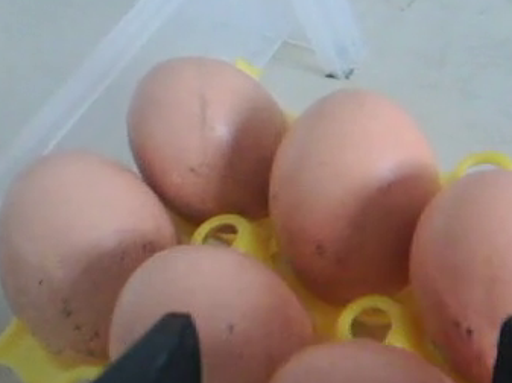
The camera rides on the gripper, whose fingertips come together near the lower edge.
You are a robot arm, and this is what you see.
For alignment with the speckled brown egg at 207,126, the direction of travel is left.
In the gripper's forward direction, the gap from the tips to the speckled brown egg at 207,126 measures 3 in.
